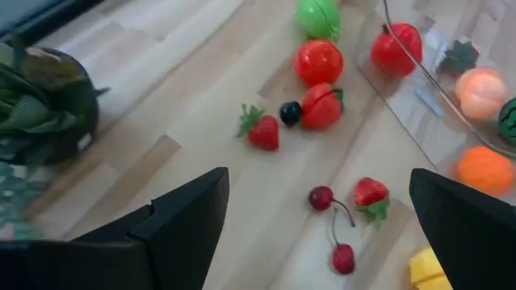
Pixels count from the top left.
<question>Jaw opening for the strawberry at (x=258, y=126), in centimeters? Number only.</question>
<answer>3.7</answer>
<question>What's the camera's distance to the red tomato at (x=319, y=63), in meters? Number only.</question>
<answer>0.314</answer>
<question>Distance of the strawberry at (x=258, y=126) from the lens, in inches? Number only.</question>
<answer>11.2</answer>
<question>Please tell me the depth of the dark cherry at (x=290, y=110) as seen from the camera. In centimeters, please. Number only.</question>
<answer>30.4</answer>
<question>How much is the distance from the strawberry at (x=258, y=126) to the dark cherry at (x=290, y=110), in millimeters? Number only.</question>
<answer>39</answer>
